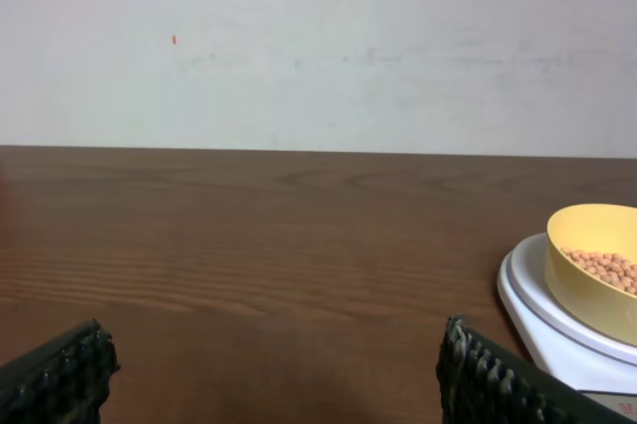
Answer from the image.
how much to nudge the hand left or right for the bowl seen at x=608, y=229
I need it in cm. No need to be exact. Answer: Right: 26 cm
Tell me whether the jaws would still fall short of the scale seen at x=604, y=366 once pushed 7 cm along their axis. Answer: Yes
Per the end effector's camera, does it need to go up or down to point at the scale seen at x=604, y=366? Answer: Down
Left/right offset of the scale seen at x=604, y=366 with respect to the end effector (cm)? No need to be exact. Answer: Right: 21 cm
What's the distance from my viewpoint to the bowl seen at x=608, y=229 (cm)? No need to be exact. Answer: 30 cm
